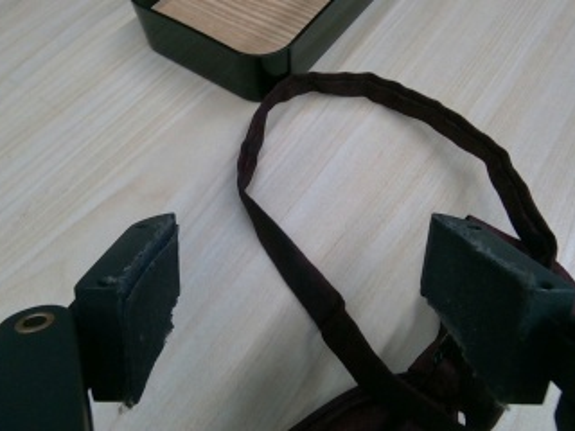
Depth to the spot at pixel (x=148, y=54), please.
Approx. 21.6 cm
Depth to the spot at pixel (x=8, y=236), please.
Approx. 16.6 cm
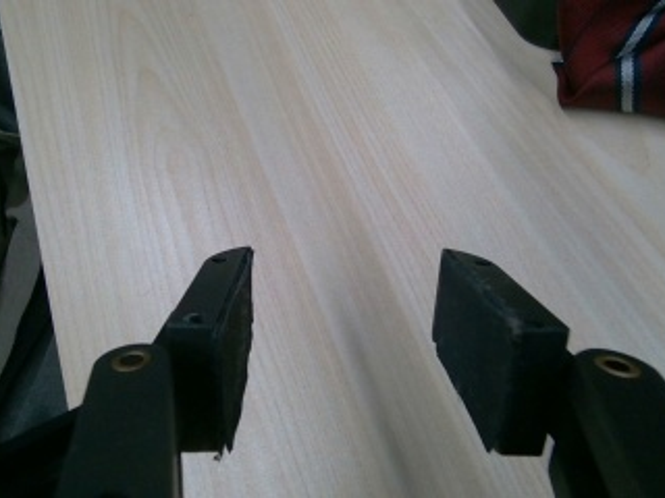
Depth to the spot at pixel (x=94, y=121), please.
Approx. 21.1 cm
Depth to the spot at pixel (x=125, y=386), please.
Approx. 6.1 cm
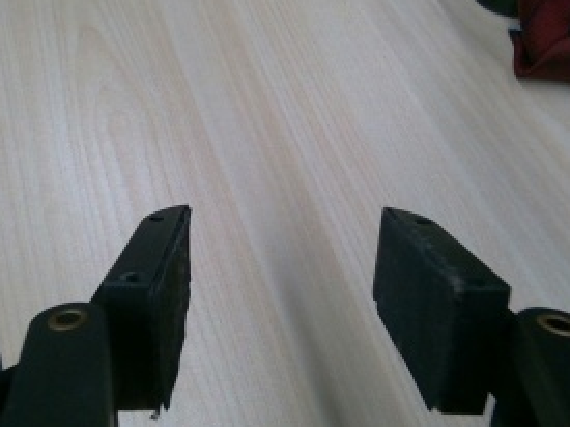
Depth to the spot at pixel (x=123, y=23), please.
Approx. 20.5 cm
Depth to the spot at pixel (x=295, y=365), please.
Approx. 16.0 cm
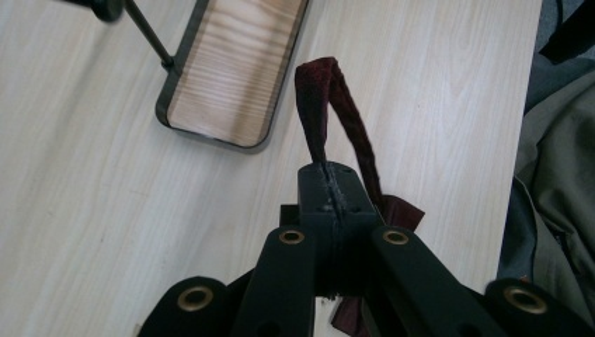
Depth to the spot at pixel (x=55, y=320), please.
Approx. 25.3 cm
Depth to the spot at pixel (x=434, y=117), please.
Approx. 29.2 cm
